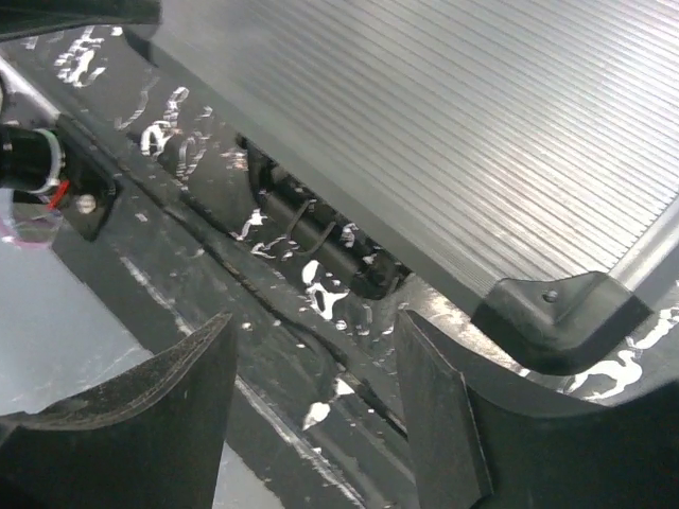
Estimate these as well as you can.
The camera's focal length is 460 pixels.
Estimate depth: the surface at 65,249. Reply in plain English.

Its depth is about 47.9 cm.

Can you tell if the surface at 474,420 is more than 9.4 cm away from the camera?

No.

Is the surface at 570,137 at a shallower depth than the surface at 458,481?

No.

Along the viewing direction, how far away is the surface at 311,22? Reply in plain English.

Maybe 23.1 cm.

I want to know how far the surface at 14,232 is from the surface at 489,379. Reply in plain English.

The distance is about 59.6 cm.

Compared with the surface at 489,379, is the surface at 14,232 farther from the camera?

Yes.

